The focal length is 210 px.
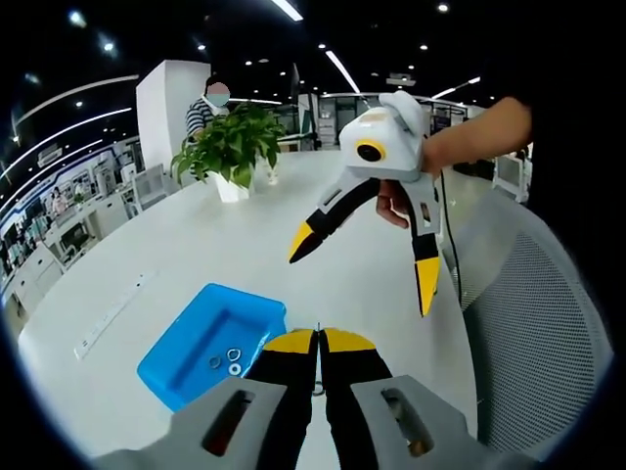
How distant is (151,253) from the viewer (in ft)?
1.36

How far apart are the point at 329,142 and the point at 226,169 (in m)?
6.05

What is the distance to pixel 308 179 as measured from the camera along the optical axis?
0.85m

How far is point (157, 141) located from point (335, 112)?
497.1 cm

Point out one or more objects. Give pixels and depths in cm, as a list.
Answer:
- container (167, 371): 15.6 cm

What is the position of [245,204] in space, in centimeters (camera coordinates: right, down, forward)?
(-23.5, -10.3, 65.0)

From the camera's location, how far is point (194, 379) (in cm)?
16.7

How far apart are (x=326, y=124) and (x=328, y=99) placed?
33.23 inches

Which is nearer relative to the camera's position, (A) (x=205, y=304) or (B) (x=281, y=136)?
(A) (x=205, y=304)

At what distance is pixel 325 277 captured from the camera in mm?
328

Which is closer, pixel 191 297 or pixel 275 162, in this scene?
pixel 191 297

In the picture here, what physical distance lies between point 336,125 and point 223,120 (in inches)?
234.31

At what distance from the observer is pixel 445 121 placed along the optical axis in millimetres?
4367

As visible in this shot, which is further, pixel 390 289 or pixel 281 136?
pixel 281 136

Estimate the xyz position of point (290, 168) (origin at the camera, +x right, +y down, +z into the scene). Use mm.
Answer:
(-142, -361, 1078)

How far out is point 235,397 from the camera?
0.150 ft

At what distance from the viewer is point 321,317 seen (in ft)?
0.85

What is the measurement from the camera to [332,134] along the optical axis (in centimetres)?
581.0
